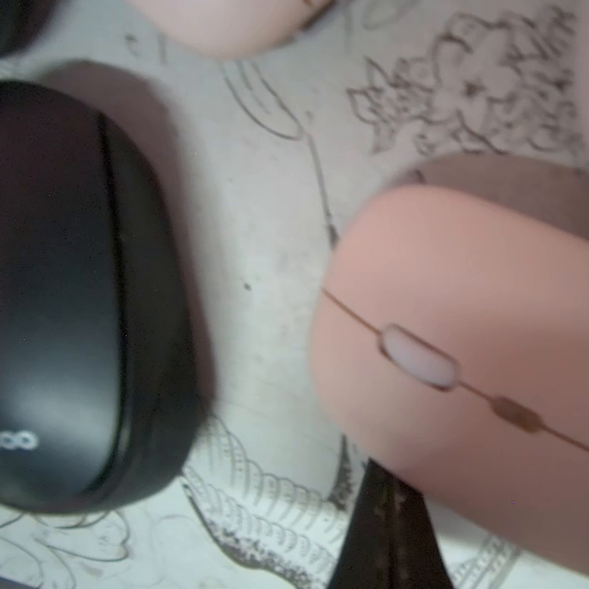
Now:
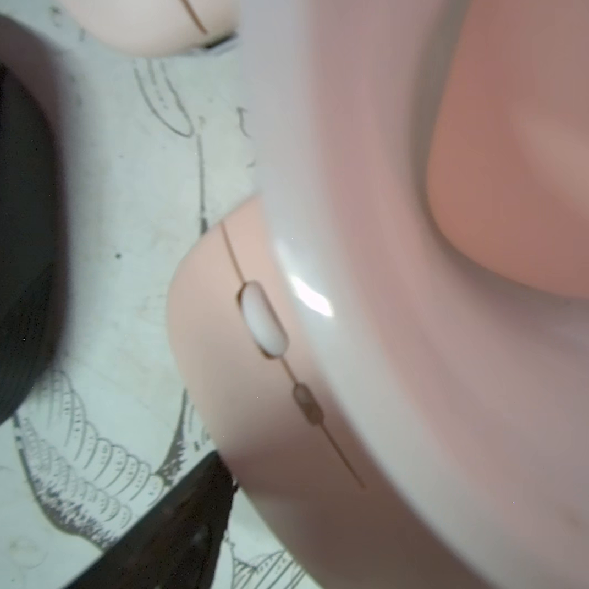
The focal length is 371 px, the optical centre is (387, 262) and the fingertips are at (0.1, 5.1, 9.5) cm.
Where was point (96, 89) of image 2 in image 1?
[189, 113]
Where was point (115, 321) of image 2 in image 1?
[257, 355]
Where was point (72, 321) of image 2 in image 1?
[215, 363]
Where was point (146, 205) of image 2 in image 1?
[265, 227]
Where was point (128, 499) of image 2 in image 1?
[304, 528]
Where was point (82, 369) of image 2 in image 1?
[233, 409]
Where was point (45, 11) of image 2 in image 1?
[121, 42]
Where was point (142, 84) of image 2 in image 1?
[237, 93]
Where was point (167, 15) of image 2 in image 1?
out of view
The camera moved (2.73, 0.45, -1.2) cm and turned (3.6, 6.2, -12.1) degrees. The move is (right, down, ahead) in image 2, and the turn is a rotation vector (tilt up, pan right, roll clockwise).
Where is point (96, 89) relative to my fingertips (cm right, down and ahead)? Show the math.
Match in image 1: (189, 113)
Lens distortion: small
Without the rotation = (189, 113) rotated by (-3.6, -6.2, 12.1) degrees = (176, 88)
Parallax in x = 176 - 96 = 80 px
Pixels from centre = 176 - 387 = -211 px
Depth = (focal length * move right - pixels from centre * move ahead) / parallax = (371 * 2.73 - (-211) * (-1.2)) / 80 = (1012.83 - 253.2) / 80 = 759.63 / 80 = 9.5 cm
Right of the camera ≈ -7.4 cm
Down from the camera ≈ -4.1 cm
Offset = (right, down, depth) - fingertips = (-7.4, -4.1, 9.5) - (0.1, 5.1, 9.5) = (-7.5, -9.2, 0.0) cm
Between the fingers? no
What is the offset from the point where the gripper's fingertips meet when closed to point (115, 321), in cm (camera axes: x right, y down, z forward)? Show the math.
Match in image 1: (257, 355)
Lens distortion: small
Without the rotation = (257, 355) rotated by (-3.6, -6.2, 12.1) degrees = (187, 349)
Parallax in x = 187 - 115 = 72 px
Pixels from centre = 187 - 387 = -200 px
Depth = (focal length * move right - pixels from centre * move ahead) / parallax = (371 * 2.73 - (-200) * (-1.2)) / 72 = (1012.83 - 240) / 72 = 772.83 / 72 = 10.7 cm
Right of the camera = (x - centre x) * depth / focal length = (115 - 387) * 10.7 / 371 = -7.8 cm
Down from the camera = (y - centre y) * depth / focal length = (321 - 262) * 10.7 / 371 = 1.7 cm
Offset = (right, down, depth) - fingertips = (-7.8, 1.7, 10.7) - (0.1, 5.1, 9.5) = (-7.9, -3.4, 1.2) cm
Between the fingers? no
